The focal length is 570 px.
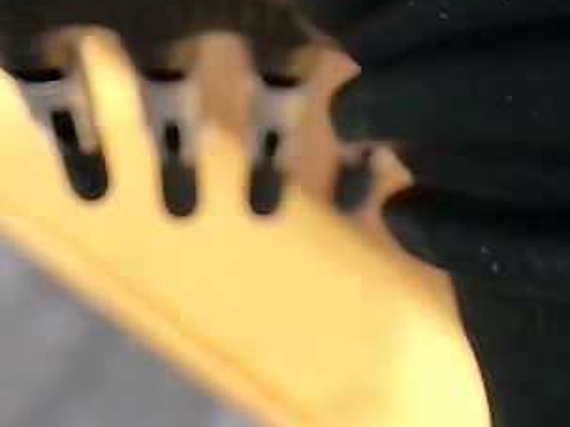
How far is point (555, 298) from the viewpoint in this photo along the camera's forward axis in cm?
6.9

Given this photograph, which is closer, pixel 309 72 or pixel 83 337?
pixel 309 72

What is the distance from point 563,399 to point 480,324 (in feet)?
0.04

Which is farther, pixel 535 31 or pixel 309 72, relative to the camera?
pixel 309 72

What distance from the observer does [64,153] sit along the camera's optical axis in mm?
158

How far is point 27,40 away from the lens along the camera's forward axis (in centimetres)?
11.0

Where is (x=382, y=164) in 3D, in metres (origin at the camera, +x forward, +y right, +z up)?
(0.147, 0.023, 0.011)

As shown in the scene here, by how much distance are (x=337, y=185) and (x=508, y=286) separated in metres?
0.09

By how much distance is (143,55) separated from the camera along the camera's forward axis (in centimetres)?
12.0

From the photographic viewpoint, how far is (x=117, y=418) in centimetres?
51.3

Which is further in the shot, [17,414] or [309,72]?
[17,414]

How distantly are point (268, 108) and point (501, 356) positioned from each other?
0.09m

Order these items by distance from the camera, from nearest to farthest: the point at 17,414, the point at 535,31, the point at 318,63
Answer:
the point at 535,31 → the point at 318,63 → the point at 17,414

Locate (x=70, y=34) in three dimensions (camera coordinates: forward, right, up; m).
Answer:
(0.113, -0.041, 0.034)

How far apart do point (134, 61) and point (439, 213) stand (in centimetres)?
7.6

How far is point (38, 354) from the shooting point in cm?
50.5

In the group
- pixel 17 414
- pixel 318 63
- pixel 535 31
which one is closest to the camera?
pixel 535 31

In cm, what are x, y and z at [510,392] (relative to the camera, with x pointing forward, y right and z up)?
(8.0, 3.1, -2.5)

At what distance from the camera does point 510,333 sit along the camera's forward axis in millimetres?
76

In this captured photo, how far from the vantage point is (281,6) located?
10.0 cm

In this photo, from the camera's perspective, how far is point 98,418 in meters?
0.51

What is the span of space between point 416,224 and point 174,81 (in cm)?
8.0
